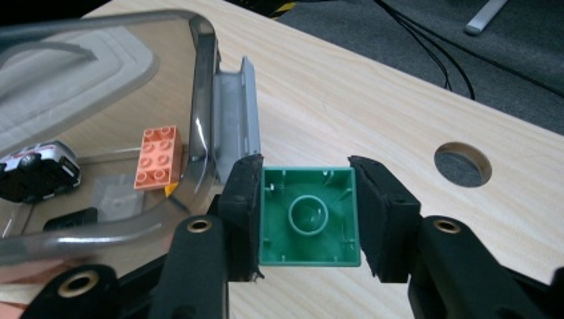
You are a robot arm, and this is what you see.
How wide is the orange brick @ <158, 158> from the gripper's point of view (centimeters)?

Around 3.6 centimeters.

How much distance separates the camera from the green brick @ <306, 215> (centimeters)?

Around 9.4 centimeters.

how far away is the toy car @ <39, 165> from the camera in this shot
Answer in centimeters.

Around 23.9 centimeters.

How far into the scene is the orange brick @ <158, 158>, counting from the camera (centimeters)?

Around 25.7 centimeters.

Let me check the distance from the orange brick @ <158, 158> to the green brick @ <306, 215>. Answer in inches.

Around 7.9 inches.

